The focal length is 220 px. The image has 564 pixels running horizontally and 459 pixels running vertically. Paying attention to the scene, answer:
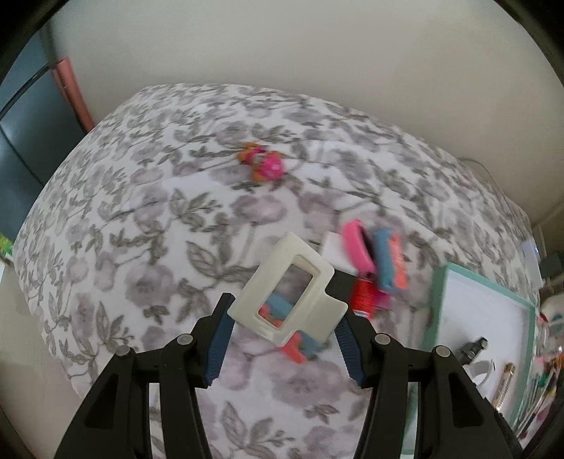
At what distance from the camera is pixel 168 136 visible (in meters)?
0.34

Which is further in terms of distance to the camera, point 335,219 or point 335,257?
point 335,219

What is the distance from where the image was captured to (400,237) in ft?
0.83

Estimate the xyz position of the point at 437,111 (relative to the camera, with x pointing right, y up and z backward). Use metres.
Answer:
(0.337, 0.282, -0.308)

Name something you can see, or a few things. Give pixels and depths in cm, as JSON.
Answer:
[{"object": "coloured toys", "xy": [374, 261], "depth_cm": 20.5}, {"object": "floral bedspread", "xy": [148, 247], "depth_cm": 24.2}]

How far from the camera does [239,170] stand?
0.28m

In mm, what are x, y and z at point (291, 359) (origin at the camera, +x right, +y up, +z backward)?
(11, -116, -194)

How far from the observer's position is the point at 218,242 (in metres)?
0.25

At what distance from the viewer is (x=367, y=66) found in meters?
0.31

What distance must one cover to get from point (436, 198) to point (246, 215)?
0.30m

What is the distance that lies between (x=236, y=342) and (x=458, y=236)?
34.6 cm

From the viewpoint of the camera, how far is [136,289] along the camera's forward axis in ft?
0.71

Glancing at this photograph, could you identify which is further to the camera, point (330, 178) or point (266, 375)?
point (330, 178)

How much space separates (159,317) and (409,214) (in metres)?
0.35

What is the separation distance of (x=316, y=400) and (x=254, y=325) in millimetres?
151

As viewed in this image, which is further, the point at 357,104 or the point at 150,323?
the point at 357,104

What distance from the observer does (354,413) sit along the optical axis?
0.17 m

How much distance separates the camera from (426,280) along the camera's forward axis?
22.8 cm
